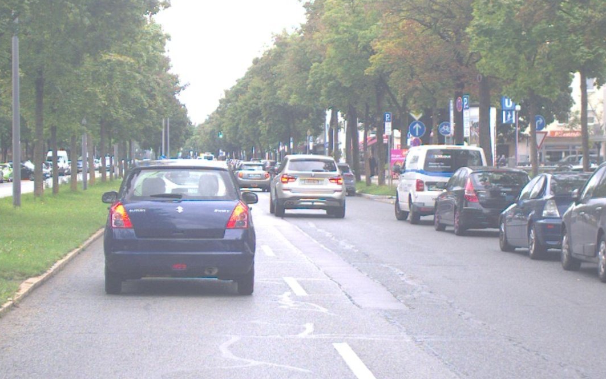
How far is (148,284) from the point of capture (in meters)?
21.0

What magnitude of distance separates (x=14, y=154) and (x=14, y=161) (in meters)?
0.14

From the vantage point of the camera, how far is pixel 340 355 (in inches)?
607

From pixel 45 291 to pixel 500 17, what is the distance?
1171 inches

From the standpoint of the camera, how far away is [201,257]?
2062cm

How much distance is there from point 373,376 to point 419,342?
2602 mm

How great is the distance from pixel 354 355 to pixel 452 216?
28612 mm

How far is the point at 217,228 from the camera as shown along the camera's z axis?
67.8 ft

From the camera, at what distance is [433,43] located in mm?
60206

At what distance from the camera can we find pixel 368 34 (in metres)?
79.0

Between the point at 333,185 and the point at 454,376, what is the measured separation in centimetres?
3690

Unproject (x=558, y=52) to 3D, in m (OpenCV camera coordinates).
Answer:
(5.60, -2.99, 43.25)

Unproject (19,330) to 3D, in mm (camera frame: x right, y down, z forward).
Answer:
(-2489, 1234, 17106)

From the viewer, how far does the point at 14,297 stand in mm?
18369

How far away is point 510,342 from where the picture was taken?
667 inches

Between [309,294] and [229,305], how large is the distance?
201 centimetres

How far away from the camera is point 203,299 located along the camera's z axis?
20.9 metres

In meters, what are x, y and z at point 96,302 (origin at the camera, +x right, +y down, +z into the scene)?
(-2.15, 1.17, 20.33)
